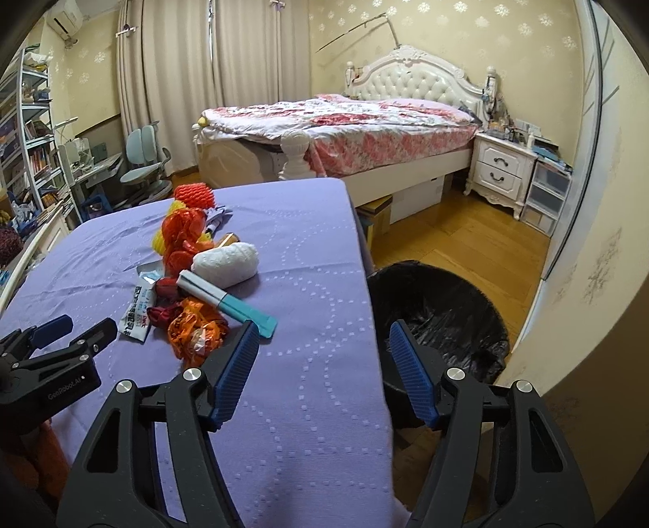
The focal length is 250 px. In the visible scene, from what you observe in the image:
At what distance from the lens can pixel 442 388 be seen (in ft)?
0.226

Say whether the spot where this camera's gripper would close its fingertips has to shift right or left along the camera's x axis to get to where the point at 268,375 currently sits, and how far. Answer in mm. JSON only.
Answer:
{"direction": "left", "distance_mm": 43}

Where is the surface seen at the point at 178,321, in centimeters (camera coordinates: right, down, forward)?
(-11.7, 4.6, 16.9)

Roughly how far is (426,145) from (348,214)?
1.177 m

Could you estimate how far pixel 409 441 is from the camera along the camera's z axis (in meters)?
0.475

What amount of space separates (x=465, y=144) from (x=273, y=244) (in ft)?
5.957

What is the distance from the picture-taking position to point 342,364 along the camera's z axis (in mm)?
172

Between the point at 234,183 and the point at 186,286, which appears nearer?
the point at 186,286

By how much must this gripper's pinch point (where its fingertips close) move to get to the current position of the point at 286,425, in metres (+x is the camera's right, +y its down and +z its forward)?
(-0.027, 0.069, 0.008)

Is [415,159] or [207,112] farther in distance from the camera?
[207,112]

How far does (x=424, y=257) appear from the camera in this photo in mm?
1204

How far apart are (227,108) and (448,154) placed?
1821 millimetres

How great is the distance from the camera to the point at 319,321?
0.204 meters

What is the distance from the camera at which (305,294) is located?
22.9cm

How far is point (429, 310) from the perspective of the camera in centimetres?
46.0

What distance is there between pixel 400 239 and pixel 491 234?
0.673 metres

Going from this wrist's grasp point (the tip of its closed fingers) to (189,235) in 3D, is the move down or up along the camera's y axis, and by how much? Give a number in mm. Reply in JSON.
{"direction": "up", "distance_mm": 64}

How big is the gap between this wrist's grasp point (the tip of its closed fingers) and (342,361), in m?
0.058

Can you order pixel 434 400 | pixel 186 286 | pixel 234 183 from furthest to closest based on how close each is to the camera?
pixel 234 183 → pixel 186 286 → pixel 434 400

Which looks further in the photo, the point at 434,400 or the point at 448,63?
the point at 448,63

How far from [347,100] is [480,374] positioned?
2704mm

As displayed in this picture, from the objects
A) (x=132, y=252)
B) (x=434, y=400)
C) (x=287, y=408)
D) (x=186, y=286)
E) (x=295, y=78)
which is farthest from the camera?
(x=295, y=78)

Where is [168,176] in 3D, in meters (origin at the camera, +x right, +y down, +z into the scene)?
(-1.828, -1.003, 2.372)

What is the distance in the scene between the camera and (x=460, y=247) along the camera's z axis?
126.5 centimetres

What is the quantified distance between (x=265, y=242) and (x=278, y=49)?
3350 millimetres

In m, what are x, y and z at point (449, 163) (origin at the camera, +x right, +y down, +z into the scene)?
(0.850, -0.678, 1.480)

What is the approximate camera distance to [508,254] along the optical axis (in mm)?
1199
